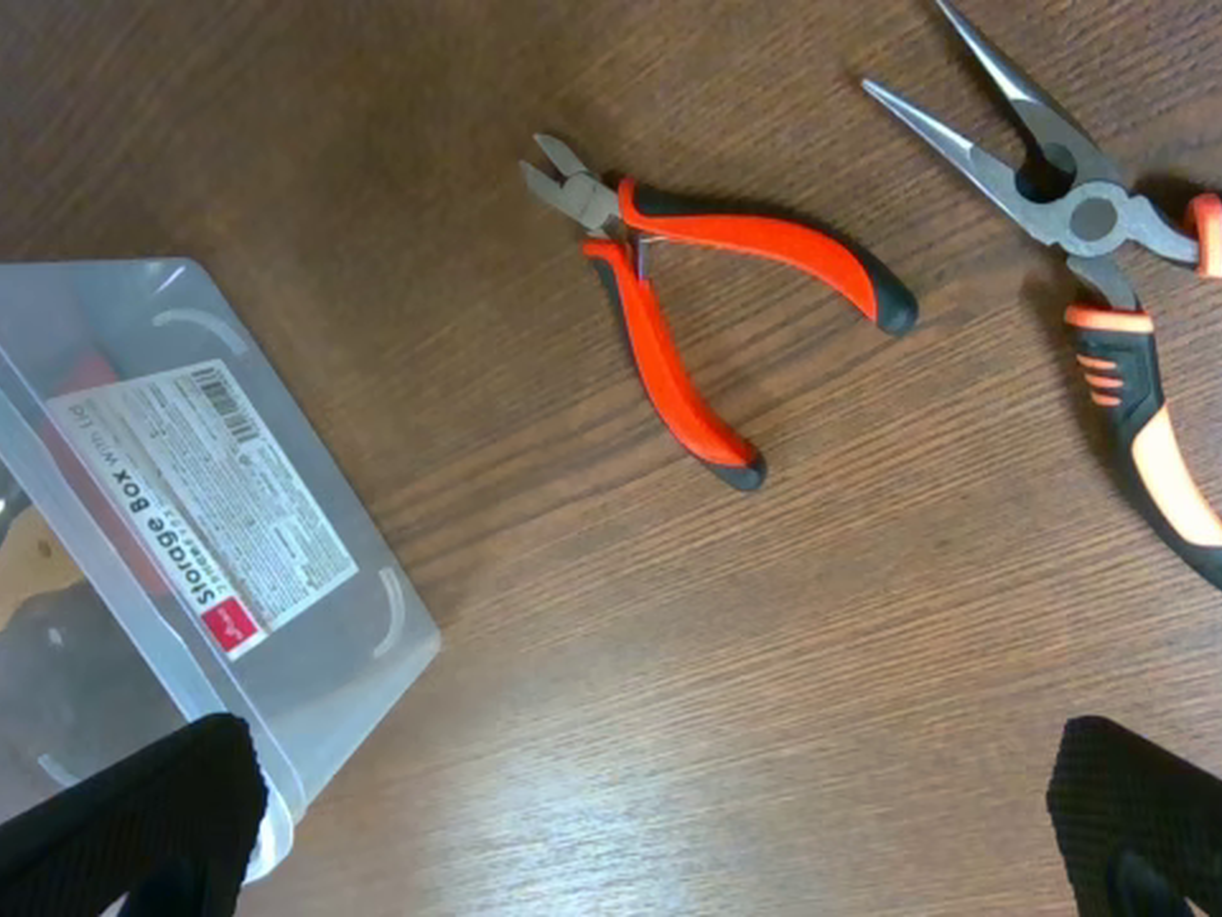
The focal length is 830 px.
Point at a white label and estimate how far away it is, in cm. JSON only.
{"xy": [169, 436], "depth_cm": 23.6}
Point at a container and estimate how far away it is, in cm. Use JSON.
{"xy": [126, 574], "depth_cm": 20.6}
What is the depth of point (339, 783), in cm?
35.5
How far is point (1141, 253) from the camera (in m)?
0.19
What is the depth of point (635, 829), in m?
0.31
